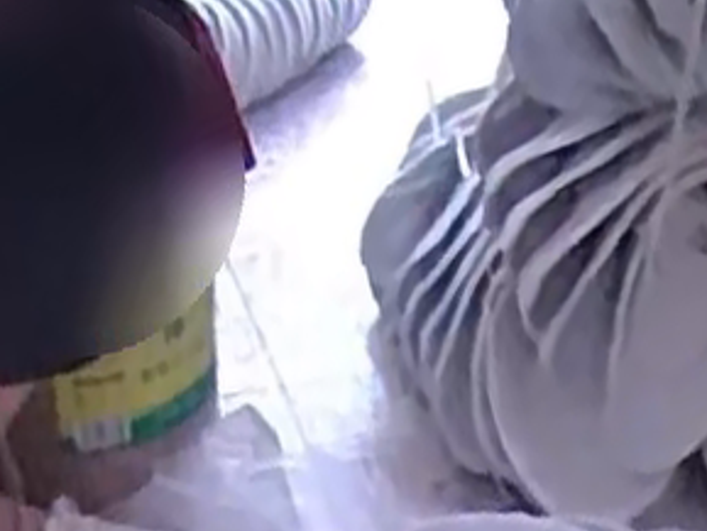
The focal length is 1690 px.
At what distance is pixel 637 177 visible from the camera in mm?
1187

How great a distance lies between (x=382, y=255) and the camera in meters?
1.470

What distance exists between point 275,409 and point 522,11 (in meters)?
0.388

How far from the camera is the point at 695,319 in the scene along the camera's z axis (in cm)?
122.3

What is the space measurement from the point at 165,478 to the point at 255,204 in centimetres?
65.3

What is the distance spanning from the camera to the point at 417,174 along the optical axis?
145.1 cm

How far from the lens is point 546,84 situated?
122.8 centimetres

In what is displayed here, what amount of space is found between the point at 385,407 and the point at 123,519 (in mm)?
258

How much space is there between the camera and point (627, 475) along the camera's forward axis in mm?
1199

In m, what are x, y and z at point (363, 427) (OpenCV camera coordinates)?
(0.008, 0.129, 1.362)

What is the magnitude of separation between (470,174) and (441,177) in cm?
6.0

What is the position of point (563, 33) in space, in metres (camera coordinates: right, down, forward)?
(0.148, -0.163, 1.174)

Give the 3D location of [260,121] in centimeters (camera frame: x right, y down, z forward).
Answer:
(-10.7, -16.7, 195.6)

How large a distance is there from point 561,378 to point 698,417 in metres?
0.107

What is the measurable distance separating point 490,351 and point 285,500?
0.194 metres

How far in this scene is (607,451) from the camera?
1209 millimetres

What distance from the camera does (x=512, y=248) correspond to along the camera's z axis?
1.265 meters

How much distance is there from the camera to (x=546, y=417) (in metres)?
1.250
